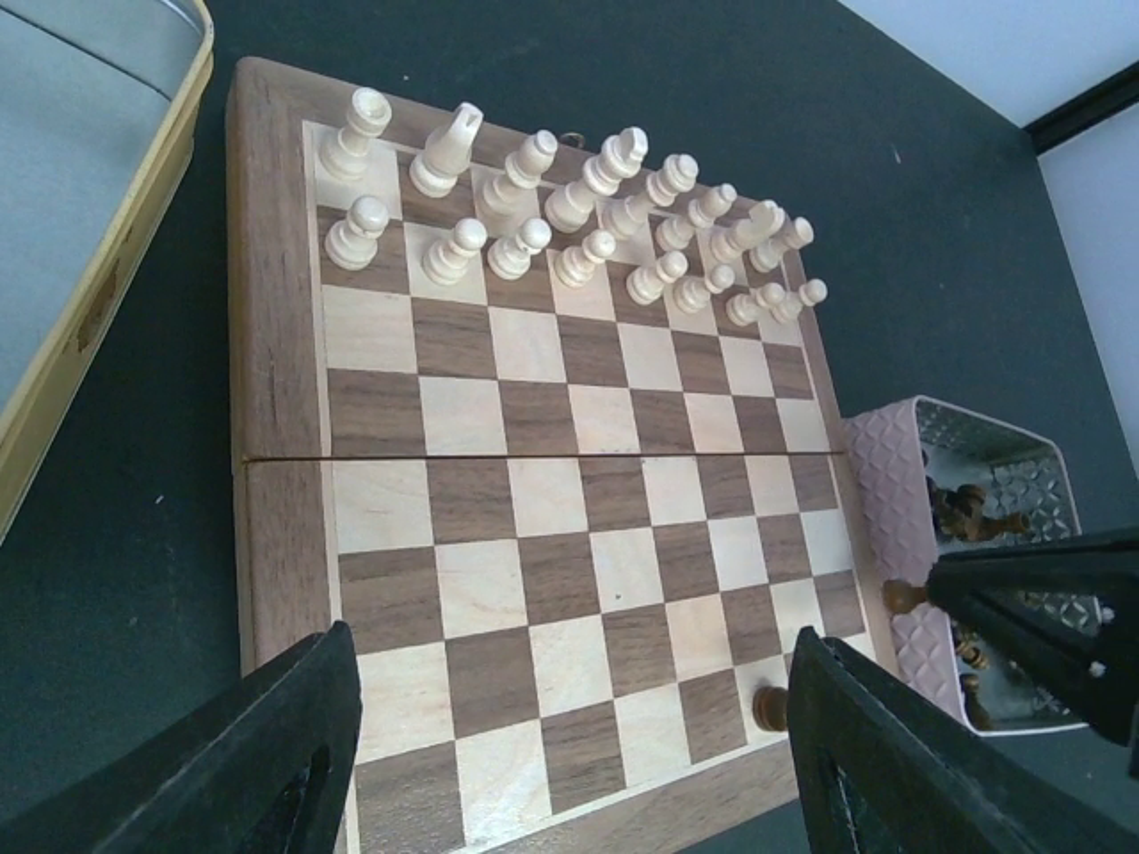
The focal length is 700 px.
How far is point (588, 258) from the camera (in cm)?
27.5
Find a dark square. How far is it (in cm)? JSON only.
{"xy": [488, 666], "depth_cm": 22.3}
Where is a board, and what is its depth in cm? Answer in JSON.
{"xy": [572, 506], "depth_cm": 25.7}
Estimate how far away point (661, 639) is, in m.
0.264
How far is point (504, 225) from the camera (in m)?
0.276
